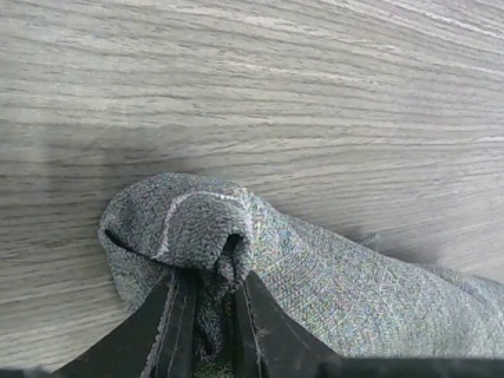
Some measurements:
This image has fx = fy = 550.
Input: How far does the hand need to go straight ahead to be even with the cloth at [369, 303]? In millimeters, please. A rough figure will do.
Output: 11 millimeters.
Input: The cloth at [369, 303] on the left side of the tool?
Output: No.
